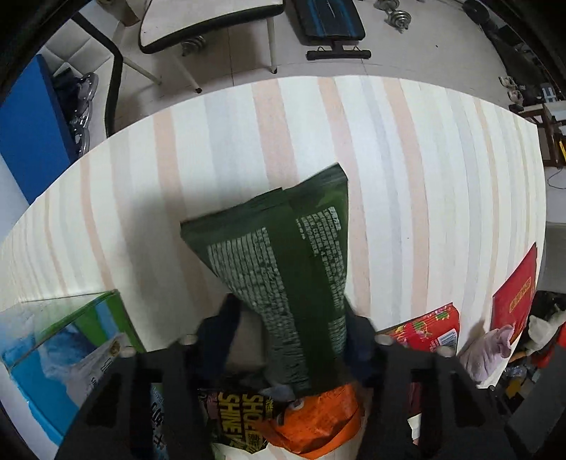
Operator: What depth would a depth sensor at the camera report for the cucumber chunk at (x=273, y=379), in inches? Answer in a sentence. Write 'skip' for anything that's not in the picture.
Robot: skip
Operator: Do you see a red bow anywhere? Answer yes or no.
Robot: No
Operator: Of the gripped green packet and pixel (x=382, y=217), is the latter farther from the camera? Answer yes or no. Write 'skip' for anything that's not in the picture.
Robot: Yes
